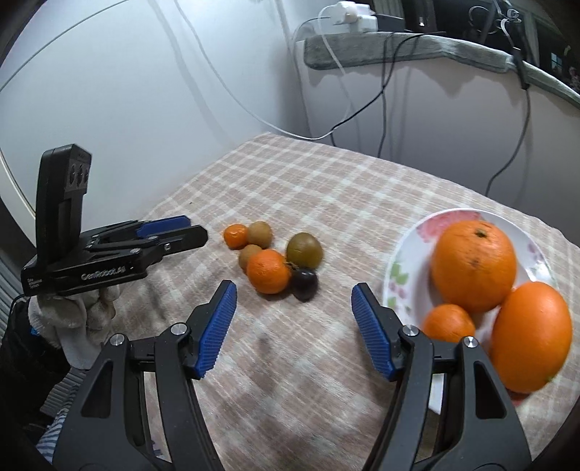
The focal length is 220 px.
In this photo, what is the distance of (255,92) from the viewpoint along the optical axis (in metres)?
0.410

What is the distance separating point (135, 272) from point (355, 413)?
0.172 meters

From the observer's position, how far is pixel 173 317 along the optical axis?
0.184 m

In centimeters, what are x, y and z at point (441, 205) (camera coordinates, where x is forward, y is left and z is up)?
(21.4, -17.2, 2.7)

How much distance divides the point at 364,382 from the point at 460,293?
0.282ft

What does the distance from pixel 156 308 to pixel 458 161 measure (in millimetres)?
530

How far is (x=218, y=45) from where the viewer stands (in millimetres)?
300

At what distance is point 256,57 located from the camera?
14.40 inches

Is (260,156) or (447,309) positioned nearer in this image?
(447,309)

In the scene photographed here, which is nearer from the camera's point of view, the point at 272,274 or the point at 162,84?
the point at 272,274

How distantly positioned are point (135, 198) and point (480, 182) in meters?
0.646

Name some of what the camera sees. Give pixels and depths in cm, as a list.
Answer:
- dark plum (305,284): 17.0 cm
- plate (406,265): 14.9 cm

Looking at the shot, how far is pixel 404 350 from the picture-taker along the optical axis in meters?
0.066

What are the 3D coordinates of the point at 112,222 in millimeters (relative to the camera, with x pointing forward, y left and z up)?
(300, 314, 11)

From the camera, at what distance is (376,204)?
0.778ft

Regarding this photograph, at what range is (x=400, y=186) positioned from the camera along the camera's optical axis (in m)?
0.250

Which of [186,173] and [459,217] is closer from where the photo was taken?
[459,217]

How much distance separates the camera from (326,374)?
0.425ft
